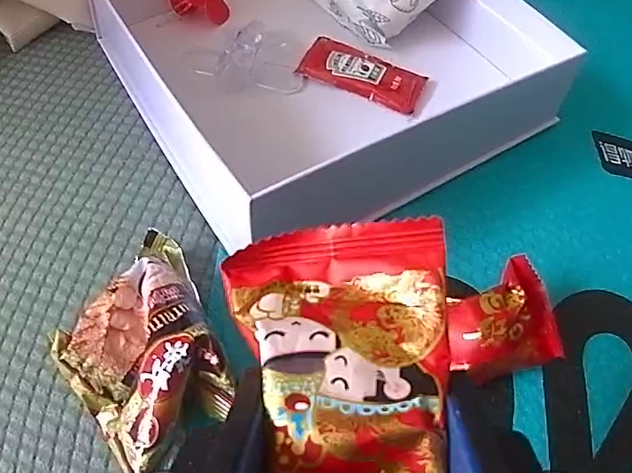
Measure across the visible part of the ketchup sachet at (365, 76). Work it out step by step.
Actual size ≈ 7.5 cm
Edges: (305, 53), (421, 97)
Size in the image = sqrt((421 - 305)^2 + (97 - 53)^2) = 124 px
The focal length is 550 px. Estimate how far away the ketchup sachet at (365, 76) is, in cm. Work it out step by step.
Depth = focal length * actual size / size in the image = 550 * 7.5 / 124 = 33.3 cm
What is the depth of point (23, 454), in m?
0.184
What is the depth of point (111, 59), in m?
0.307
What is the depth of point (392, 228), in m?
0.123
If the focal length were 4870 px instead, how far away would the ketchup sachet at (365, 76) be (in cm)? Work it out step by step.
Depth = focal length * actual size / size in the image = 4870 * 7.5 / 124 = 294.6 cm
